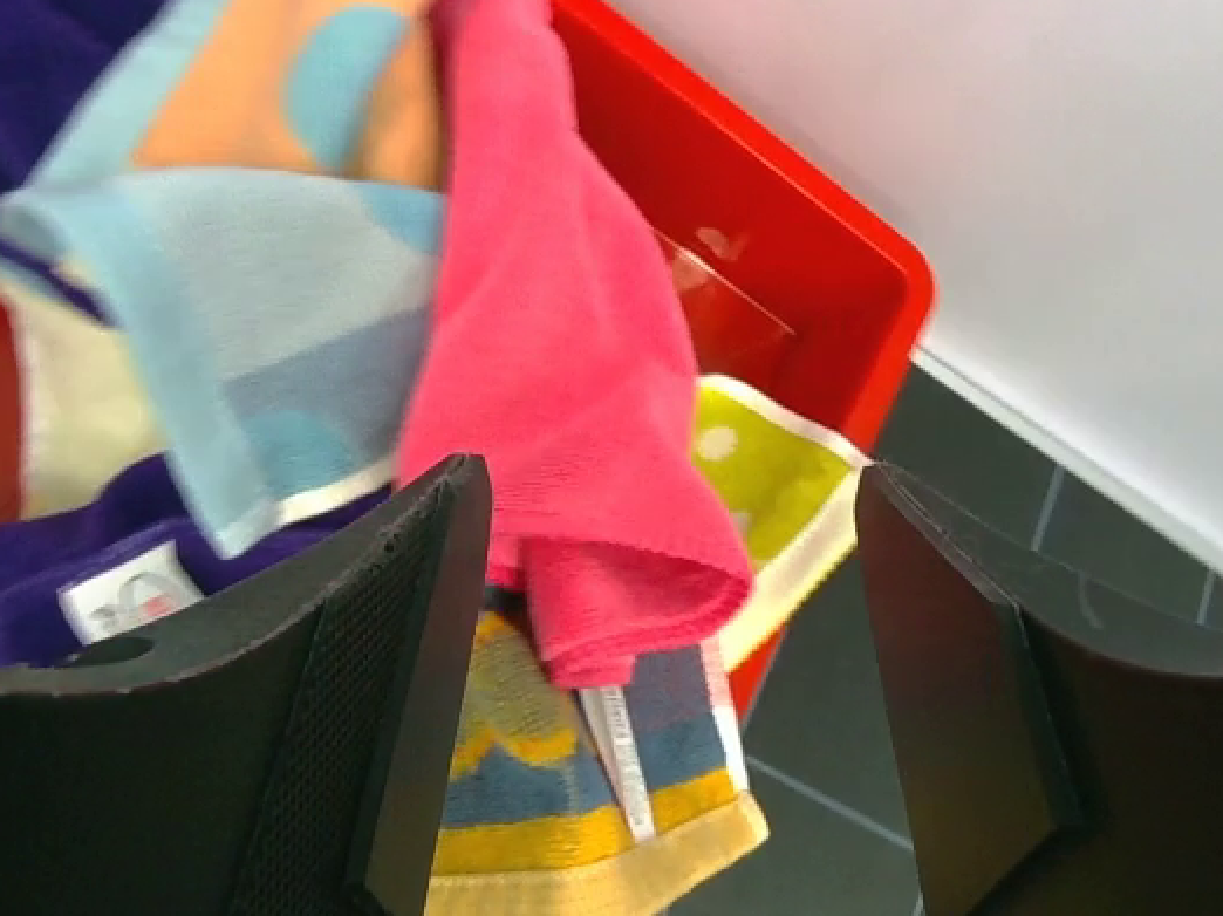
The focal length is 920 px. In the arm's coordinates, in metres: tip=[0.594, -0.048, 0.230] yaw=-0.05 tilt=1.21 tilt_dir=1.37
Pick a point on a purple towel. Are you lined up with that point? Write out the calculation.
Purple towel: pixel (17, 593)
Spot straight below the gripper: (555, 541)
Offset right in the picture ≈ -0.104 m
Offset up in the picture ≈ -0.015 m
Picture right, in the arm's axes = (cos(yaw), sin(yaw)) = (cos(-0.05), sin(-0.05)) = (0.999, -0.050)
Picture up, in the arm's axes = (-sin(yaw), cos(yaw)) = (0.050, 0.999)
Move = offset right · picture right + offset up · picture up = -0.104 · (0.999, -0.050) + (-0.015) · (0.050, 0.999) = (-0.105, -0.010) m
New position = tip + move = (0.594, -0.048) + (-0.105, -0.010) = (0.489, -0.058) m
Length of the move = √((-0.105)² + (-0.010)²) = 0.105 m
Lined up (within 0.02 m)? 0.105 ≥ 0.02, so no
